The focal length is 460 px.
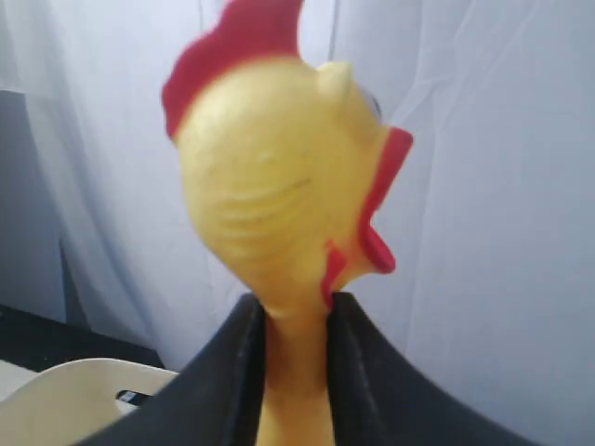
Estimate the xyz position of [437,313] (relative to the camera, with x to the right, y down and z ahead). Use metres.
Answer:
(0.164, 0.128, 0.535)

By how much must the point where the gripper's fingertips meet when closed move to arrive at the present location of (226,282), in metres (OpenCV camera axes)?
(-0.103, 0.084, 0.556)

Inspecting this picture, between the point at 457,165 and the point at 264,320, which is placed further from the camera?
the point at 457,165

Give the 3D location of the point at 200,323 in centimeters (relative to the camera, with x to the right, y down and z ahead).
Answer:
(-15.2, 19.1, 72.9)

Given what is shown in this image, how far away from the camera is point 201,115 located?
9.8 centimetres

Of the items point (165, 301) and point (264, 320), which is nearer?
point (264, 320)

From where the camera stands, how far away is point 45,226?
0.885 meters

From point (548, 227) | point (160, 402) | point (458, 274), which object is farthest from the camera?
point (458, 274)

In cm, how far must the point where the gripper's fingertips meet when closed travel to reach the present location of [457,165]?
40.3

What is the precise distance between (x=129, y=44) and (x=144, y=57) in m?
0.027

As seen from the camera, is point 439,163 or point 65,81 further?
point 65,81

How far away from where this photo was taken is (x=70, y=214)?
821 mm

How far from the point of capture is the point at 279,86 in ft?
0.313

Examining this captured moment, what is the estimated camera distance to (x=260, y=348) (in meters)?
0.106

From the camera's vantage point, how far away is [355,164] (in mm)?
104

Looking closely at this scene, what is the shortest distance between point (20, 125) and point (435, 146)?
0.713 metres

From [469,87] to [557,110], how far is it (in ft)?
0.263

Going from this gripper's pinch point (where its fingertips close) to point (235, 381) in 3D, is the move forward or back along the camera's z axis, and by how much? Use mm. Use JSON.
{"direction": "back", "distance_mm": 39}

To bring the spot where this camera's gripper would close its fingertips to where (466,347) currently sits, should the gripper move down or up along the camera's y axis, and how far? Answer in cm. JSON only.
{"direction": "down", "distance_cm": 13.4}

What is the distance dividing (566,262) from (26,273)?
97.6cm

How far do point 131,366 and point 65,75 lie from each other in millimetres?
481

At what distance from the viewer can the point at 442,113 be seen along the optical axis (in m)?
0.471

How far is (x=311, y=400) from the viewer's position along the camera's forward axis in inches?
4.62

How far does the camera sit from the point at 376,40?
475mm

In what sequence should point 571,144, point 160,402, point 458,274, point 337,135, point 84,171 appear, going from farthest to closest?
1. point 84,171
2. point 458,274
3. point 571,144
4. point 337,135
5. point 160,402

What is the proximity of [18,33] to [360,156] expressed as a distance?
796mm

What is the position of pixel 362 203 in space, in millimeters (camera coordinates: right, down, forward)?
(15, 0, 108)
